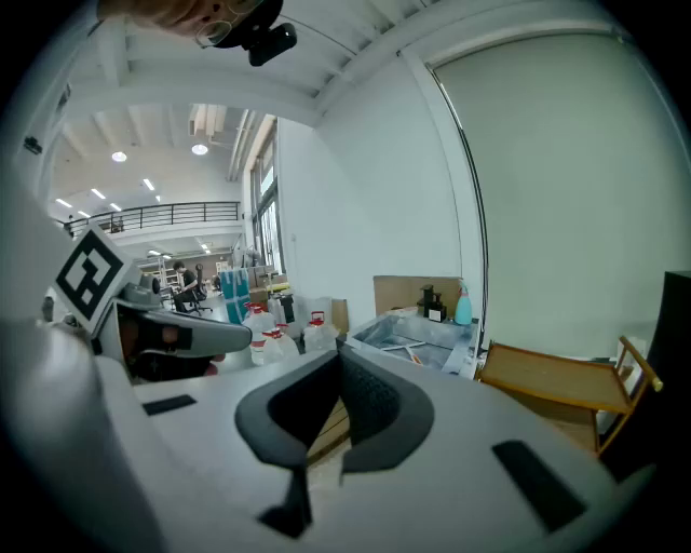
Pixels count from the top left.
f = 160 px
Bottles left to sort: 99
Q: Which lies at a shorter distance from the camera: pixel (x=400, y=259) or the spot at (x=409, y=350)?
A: The spot at (x=409, y=350)
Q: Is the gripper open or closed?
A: The gripper looks partly open, with a gap between its black fingers.
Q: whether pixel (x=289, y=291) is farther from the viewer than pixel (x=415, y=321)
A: Yes
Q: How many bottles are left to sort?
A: 99 bottles
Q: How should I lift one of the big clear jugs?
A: By its handle, keeping it upright
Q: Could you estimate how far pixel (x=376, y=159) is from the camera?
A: 1.018 m
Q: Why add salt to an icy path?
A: To help melt the ice
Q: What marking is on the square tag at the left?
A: It has a blocky black and white pattern, like a fiducial marker.
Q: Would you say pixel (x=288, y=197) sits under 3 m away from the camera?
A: Yes
